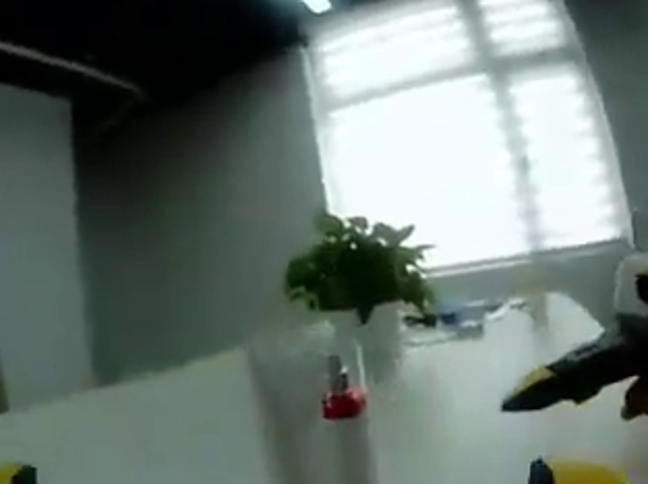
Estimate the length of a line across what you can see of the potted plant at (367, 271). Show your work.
Real span ~ 27.0 cm
Edge pixels: (336, 321), (395, 228)
Span in pixels = sqrt((395 - 336)**2 + (321 - 228)**2) = 110 px
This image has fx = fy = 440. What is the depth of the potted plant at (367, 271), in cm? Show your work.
Depth = focal length * real span / span in pixels = 440 * 27.0 / 110 = 108.0 cm
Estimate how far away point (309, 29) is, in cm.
269.9
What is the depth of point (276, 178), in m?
2.76
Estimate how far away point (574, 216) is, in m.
1.96
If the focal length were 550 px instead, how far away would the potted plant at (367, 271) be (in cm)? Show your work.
Depth = focal length * real span / span in pixels = 550 * 27.0 / 110 = 135.0 cm
